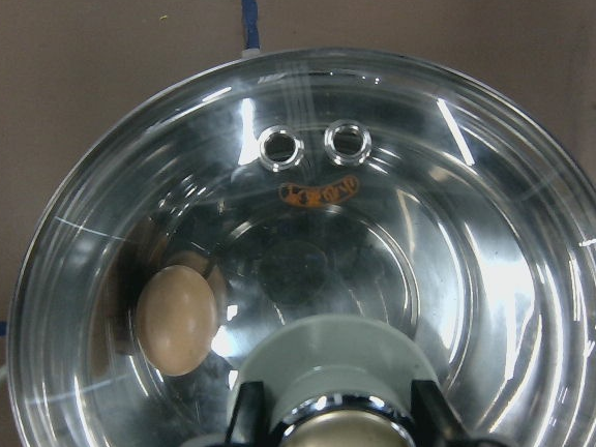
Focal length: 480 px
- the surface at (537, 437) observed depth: 8.5 in
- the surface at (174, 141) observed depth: 7.9 in
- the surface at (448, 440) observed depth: 4.6 in
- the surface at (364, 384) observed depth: 5.4 in
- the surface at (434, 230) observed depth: 10.3 in
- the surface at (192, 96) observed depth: 7.6 in
